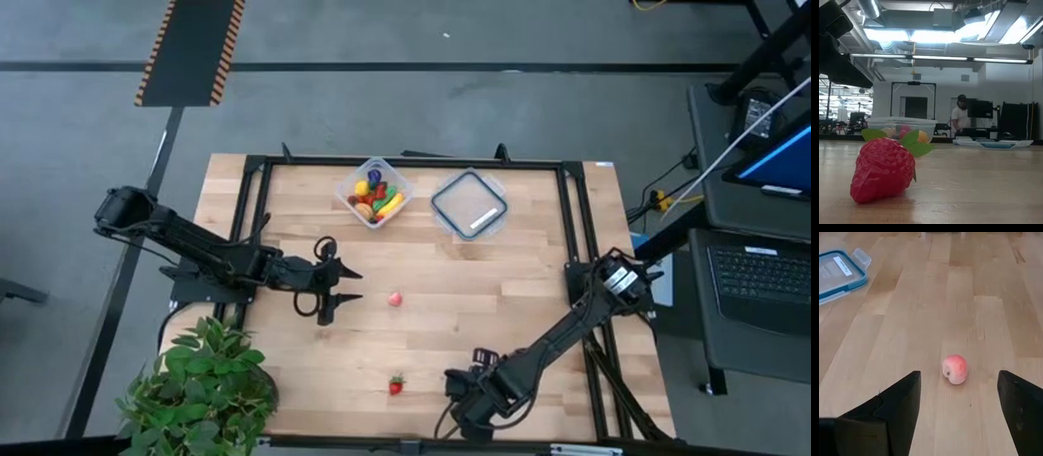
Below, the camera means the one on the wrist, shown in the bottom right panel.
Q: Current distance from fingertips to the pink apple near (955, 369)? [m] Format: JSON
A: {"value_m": 0.111}
